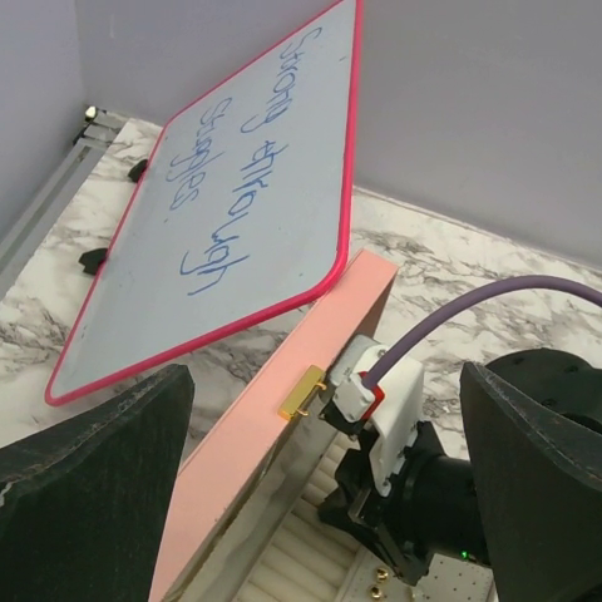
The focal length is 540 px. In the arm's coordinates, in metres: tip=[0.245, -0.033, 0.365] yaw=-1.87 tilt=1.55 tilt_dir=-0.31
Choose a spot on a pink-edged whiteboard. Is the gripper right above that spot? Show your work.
Pink-edged whiteboard: pixel (230, 245)
Going straight down, the gripper lands at: (217, 584)
Error right in the picture ≈ -0.029 m, after correcting for the viewing angle (in raw pixels, the point is right of the landing spot)
Error up in the picture ≈ 0.212 m
Picture right, in the arm's axes = (cos(yaw), sin(yaw)) = (cos(-1.87), sin(-1.87)) = (-0.295, -0.956)
Picture up, in the arm's axes = (-sin(yaw), cos(yaw)) = (0.956, -0.295)
Move = error right × picture right + error up × picture up = -0.029 × (-0.295, -0.956) + 0.212 × (0.956, -0.295) = (0.211, -0.035) m
New position = tip + move = (0.245, -0.033) + (0.211, -0.035) = (0.456, -0.068) m
Distance to move = √(0.211² + (-0.035)²) = 0.214 m
Lined up (within 0.02 m)? 0.214 ≥ 0.02, so no
